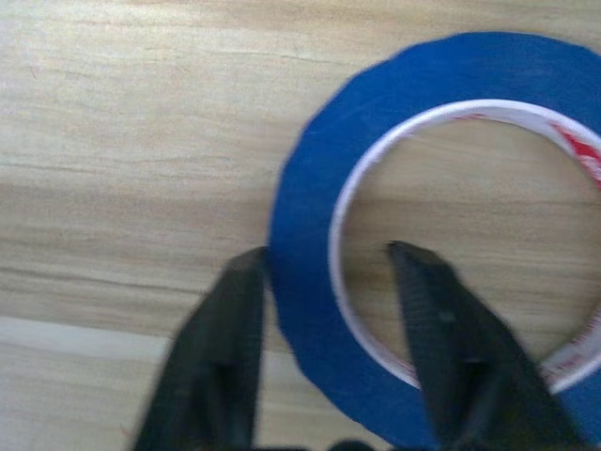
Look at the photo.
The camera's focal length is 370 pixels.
What distance separates point (546, 264) from the blue tape at (311, 189)? Answer in mm. Return JSON.
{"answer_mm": 77}

Point (27, 283) and point (376, 225): distance? Answer in mm. Return JSON.
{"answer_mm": 119}

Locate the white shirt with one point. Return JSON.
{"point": null}

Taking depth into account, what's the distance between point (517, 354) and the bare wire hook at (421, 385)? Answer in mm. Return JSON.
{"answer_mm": null}

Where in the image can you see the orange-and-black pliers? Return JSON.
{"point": null}

Along the viewing direction, how far away is point (428, 116)? Answer in mm. Return JSON.
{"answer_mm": 101}

